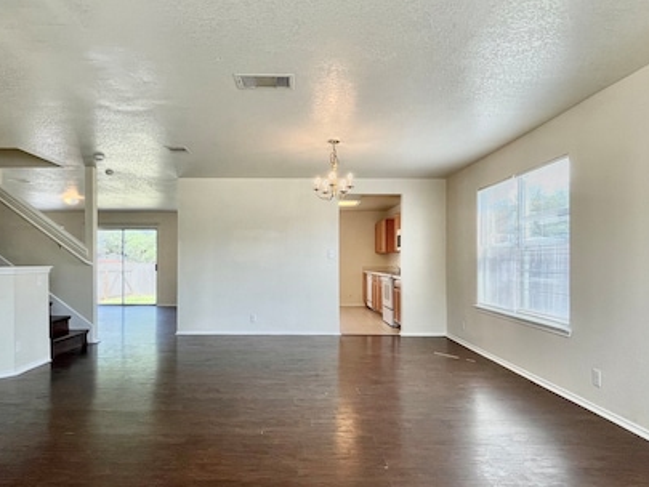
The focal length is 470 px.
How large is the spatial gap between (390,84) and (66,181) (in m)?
6.71

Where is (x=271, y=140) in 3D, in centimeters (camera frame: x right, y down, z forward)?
(-58, -110, 505)

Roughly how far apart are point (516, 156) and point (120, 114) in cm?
403

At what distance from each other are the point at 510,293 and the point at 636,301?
216cm

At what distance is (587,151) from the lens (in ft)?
12.9

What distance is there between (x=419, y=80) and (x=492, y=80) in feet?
1.73

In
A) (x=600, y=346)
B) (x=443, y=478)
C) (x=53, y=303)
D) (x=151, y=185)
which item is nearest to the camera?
(x=443, y=478)

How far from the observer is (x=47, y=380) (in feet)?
14.8

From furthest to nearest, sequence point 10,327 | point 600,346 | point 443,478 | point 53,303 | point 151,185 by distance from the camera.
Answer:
point 151,185 → point 53,303 → point 10,327 → point 600,346 → point 443,478

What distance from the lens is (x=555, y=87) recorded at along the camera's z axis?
11.9 feet

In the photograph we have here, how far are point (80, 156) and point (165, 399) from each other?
3.50 metres

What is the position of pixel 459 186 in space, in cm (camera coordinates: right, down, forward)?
(196, -83, 704)

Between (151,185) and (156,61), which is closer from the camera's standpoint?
(156,61)

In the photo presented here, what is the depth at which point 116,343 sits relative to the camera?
263 inches

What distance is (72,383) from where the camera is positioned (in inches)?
174

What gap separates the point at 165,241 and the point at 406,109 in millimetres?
9400

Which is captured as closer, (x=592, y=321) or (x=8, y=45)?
(x=8, y=45)

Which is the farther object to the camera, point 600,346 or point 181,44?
point 600,346

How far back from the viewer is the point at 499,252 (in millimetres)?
5748

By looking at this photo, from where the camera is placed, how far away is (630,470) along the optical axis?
2.74 metres

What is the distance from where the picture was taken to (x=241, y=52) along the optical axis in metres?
2.89

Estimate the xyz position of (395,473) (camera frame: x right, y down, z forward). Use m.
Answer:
(0.39, 1.30, 2.64)

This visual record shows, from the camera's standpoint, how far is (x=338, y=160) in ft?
20.2
